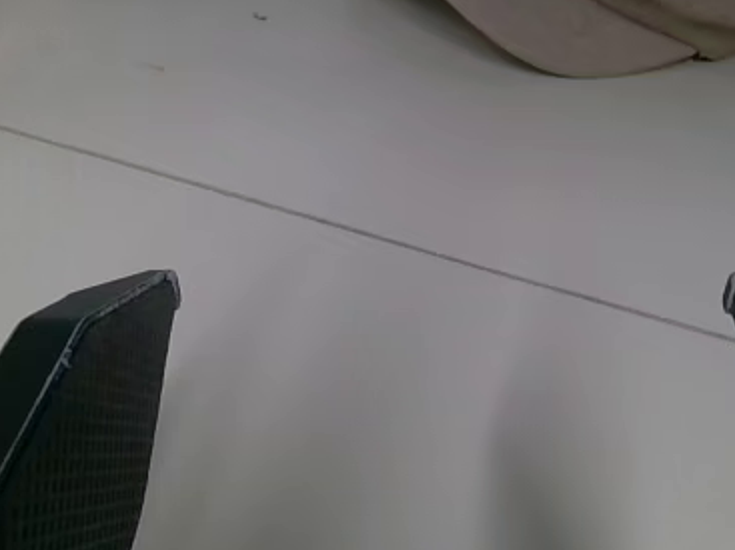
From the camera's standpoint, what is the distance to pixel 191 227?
0.245 meters

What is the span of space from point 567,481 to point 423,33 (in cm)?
25.2

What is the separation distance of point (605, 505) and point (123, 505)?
13.4cm

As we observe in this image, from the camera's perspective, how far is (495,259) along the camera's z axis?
0.251 meters

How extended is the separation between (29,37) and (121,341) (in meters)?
0.288

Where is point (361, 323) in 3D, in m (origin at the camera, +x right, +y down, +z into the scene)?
(-0.002, 0.013, 0.224)

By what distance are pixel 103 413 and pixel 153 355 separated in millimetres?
18

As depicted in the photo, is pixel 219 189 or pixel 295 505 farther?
pixel 219 189

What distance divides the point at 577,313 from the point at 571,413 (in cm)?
4.1

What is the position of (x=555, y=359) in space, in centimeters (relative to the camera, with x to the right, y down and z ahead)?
(5.2, 2.3, 22.2)

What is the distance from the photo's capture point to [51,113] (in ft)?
0.921

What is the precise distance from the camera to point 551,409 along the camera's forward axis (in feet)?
0.679

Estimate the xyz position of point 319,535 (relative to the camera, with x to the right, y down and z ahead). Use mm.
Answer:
(-10, 55, 167)

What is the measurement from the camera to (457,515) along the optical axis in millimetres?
177

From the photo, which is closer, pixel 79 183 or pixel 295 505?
pixel 295 505

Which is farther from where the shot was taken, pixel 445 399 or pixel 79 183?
pixel 79 183

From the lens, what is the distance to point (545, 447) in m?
0.196

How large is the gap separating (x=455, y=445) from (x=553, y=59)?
8.87 inches

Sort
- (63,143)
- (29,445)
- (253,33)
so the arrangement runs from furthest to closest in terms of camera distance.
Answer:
(253,33) → (63,143) → (29,445)

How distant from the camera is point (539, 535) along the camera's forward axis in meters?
0.176

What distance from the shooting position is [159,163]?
26.7 centimetres

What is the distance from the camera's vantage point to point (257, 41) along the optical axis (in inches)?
13.72

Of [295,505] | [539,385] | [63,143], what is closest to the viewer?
[295,505]
